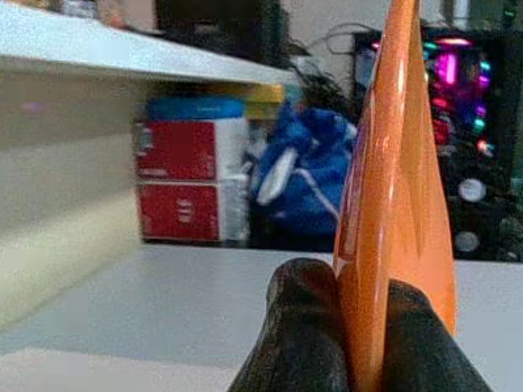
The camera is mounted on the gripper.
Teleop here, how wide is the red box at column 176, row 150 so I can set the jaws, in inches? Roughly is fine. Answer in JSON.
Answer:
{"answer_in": 4}
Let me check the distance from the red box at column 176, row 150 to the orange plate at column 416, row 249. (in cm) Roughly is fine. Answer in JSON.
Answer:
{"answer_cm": 77}
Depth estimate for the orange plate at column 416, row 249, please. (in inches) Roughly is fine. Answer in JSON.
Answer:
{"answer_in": 7}
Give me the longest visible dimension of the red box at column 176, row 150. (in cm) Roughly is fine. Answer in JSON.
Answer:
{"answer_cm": 19}
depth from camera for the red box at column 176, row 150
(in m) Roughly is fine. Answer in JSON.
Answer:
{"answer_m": 0.89}
